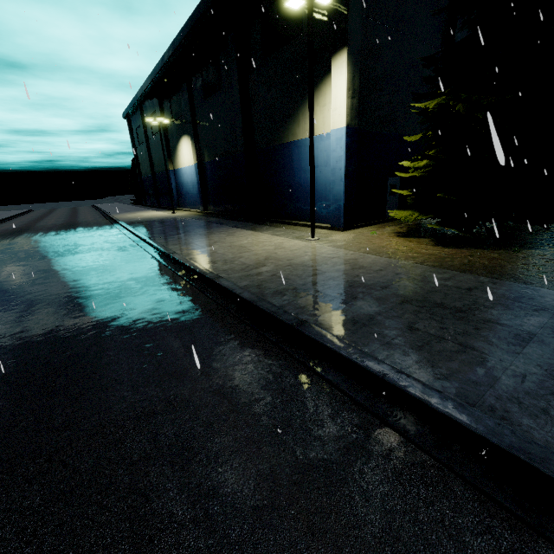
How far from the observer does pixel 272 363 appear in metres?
4.65

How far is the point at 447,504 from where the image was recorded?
2.53m

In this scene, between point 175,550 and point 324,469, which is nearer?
point 175,550

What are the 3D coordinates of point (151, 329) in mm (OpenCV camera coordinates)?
(-2716, 1137, 6016)

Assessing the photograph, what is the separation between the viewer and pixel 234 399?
3.91 meters

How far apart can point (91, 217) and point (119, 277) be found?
102 feet

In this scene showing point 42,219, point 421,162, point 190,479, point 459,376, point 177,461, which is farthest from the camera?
point 42,219

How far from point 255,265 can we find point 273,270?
935 mm

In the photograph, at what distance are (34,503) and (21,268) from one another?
41.5 ft

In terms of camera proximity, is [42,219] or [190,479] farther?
[42,219]

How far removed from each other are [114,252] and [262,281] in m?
10.0

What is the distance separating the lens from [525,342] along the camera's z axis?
4367mm

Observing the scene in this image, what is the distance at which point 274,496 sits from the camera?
2.67m

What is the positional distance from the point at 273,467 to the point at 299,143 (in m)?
17.7

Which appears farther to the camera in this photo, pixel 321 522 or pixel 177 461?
pixel 177 461

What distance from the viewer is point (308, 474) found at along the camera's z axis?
9.35 feet

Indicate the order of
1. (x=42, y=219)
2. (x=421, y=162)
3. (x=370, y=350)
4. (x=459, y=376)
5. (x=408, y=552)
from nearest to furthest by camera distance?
(x=408, y=552) < (x=459, y=376) < (x=370, y=350) < (x=421, y=162) < (x=42, y=219)

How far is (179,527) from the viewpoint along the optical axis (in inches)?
97.2

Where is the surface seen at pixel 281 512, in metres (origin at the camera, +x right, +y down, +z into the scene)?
(0.04, 2.16, 2.53)

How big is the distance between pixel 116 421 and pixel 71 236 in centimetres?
2111

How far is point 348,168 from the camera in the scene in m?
14.6

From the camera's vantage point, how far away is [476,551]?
2.20 metres

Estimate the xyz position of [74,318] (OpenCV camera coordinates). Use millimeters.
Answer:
(-4914, 1021, 6734)
